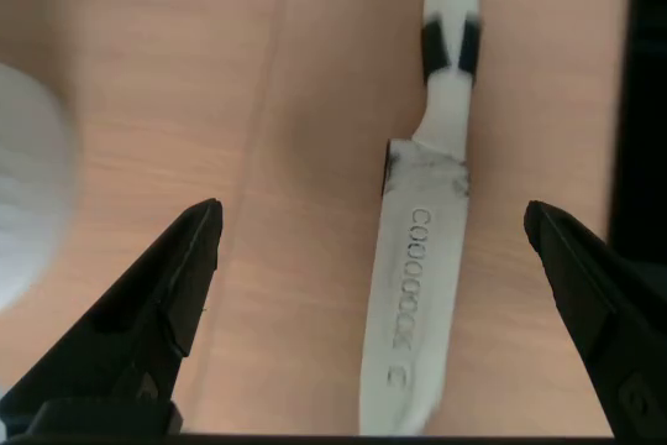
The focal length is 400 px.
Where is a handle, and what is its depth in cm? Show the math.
Pixel: (462, 43)
Edges: (425, 76), (473, 80)
Span in the image = sqrt((473 - 425)^2 + (80 - 76)^2) = 48 px
Physical span ≈ 2.7 cm
Distance from the camera = focal length * physical span / span in the image = 400 * 2.7 / 48 = 22.5 cm
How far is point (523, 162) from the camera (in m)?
0.229
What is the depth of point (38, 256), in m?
0.230
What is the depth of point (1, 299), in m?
0.224
